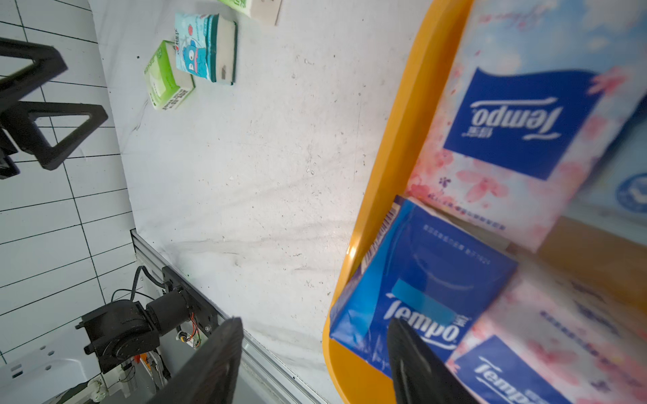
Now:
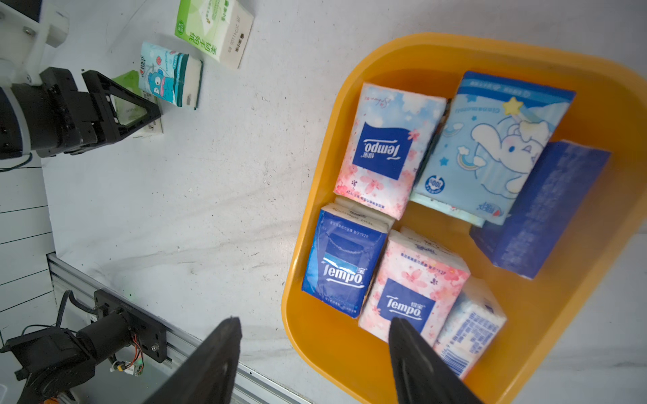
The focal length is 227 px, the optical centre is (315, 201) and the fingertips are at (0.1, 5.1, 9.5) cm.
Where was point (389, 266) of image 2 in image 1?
[505, 318]
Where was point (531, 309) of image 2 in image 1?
out of view
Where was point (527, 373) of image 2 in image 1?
out of view
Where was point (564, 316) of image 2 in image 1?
out of view
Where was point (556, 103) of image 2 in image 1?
out of view
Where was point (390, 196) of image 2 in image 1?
[523, 209]
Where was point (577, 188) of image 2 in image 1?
out of view
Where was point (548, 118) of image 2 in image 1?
out of view
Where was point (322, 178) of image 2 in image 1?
[387, 169]
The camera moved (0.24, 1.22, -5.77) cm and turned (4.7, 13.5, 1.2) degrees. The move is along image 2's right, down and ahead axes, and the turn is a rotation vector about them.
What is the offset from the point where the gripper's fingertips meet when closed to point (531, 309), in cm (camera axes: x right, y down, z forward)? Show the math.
Match in image 1: out of view, so can't triangulate
Estimated depth ~ 14.0 cm
Right of the camera ~ 13.4 cm
Down from the camera ~ 6.2 cm
Offset = (right, down, depth) - fingertips = (13.4, 6.2, 14.0) - (0.1, 5.1, 9.5) = (13.3, 1.1, 4.5) cm
Between the fingers? no
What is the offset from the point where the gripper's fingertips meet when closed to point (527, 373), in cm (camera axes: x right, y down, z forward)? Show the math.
Match in image 1: out of view, so can't triangulate
Estimated depth ~ 13.2 cm
Right of the camera ~ 12.4 cm
Down from the camera ~ 9.4 cm
Offset = (right, down, depth) - fingertips = (12.4, 9.4, 13.2) - (0.1, 5.1, 9.5) = (12.3, 4.3, 3.7) cm
Between the fingers? no
